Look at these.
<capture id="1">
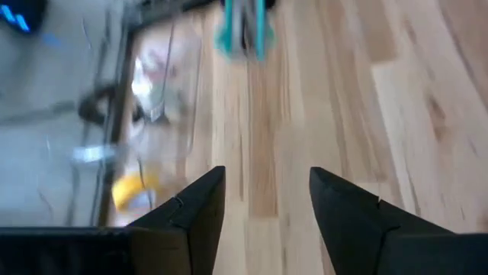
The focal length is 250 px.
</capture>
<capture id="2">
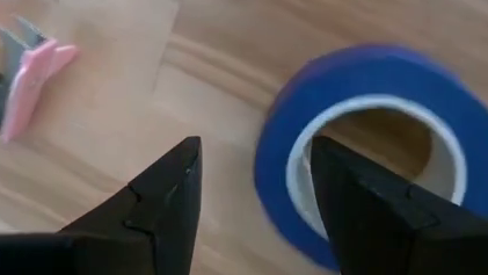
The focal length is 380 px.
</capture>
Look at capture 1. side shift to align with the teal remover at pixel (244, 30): Left by 11 mm
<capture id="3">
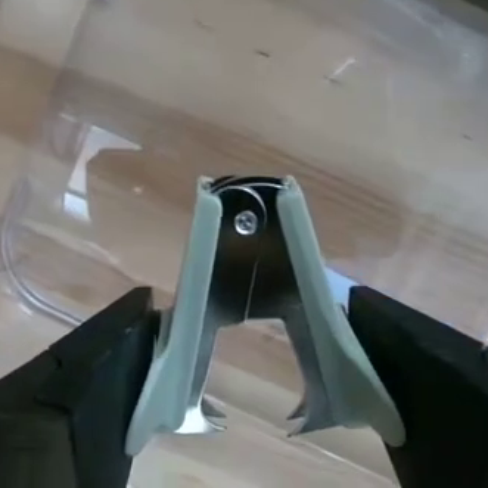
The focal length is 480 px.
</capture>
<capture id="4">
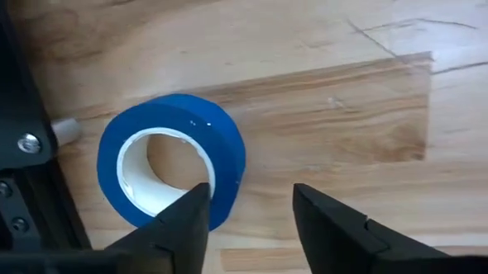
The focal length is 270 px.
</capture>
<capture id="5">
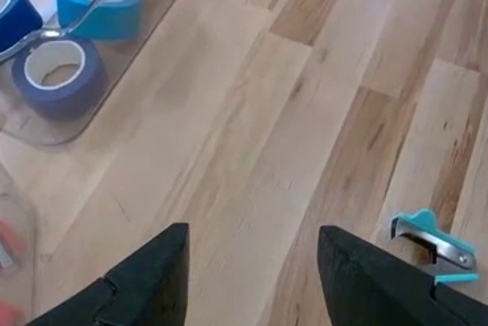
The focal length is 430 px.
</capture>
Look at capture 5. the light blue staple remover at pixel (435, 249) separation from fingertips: 189 mm
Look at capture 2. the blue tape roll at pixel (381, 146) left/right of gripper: Right
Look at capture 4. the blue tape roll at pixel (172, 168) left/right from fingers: Left by 38 mm
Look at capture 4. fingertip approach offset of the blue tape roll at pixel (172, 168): 31 mm
